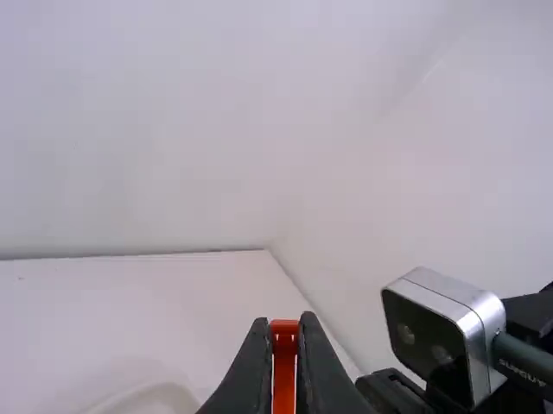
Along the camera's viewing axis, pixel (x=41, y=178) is 0.446 m out.
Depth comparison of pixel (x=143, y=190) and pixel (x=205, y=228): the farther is pixel (x=205, y=228).
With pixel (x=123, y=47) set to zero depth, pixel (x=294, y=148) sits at 0.392 m.
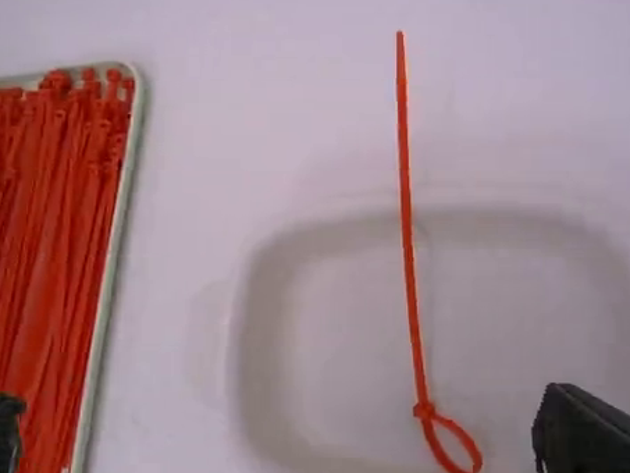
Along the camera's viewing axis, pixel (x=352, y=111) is 0.333 m out.
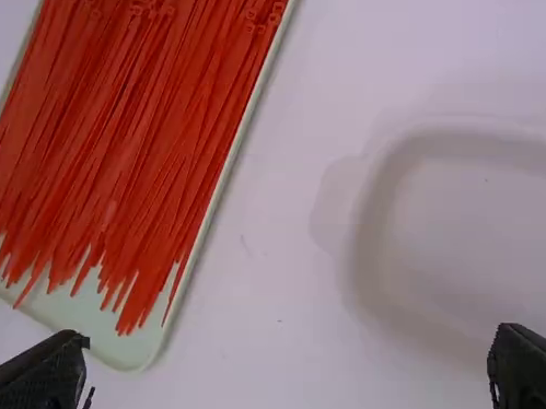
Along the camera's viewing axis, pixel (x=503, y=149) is 0.256 m out.
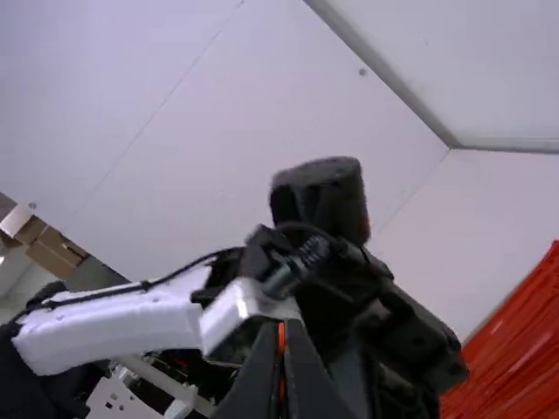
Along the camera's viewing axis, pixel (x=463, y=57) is 0.595 m out.
